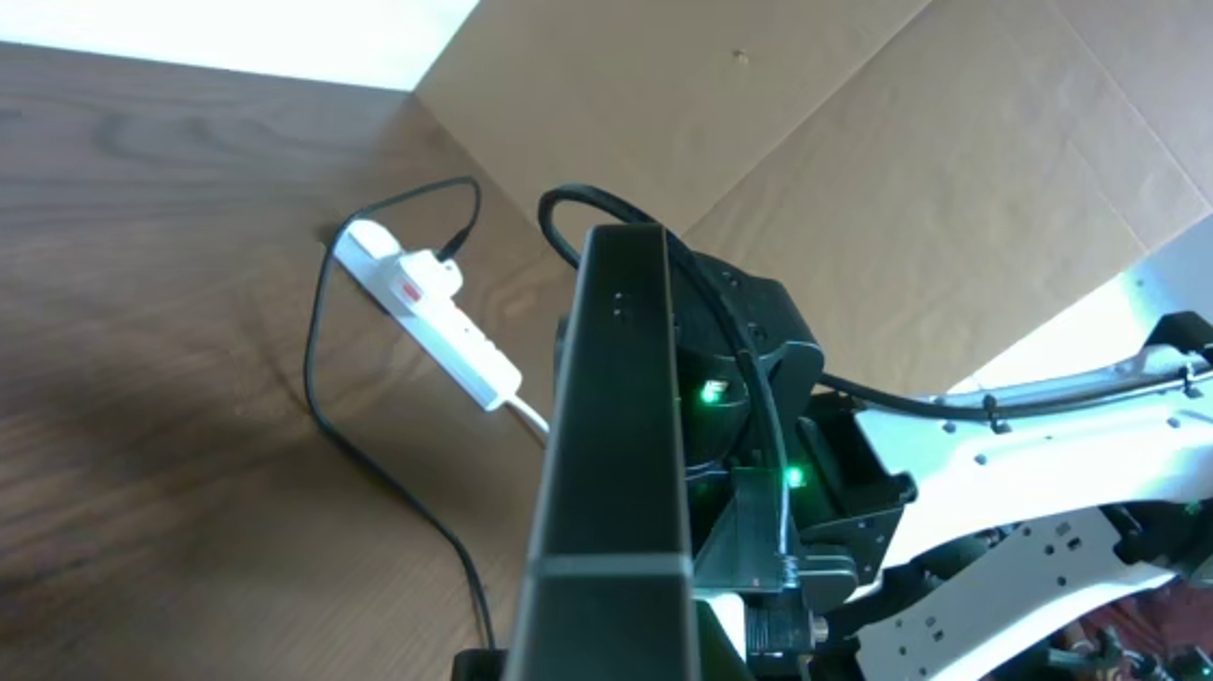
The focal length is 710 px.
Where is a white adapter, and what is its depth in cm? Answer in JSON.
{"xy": [411, 279], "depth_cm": 58.5}
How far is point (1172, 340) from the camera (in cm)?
33.0
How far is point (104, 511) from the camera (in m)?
0.34
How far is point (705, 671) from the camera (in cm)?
7.1
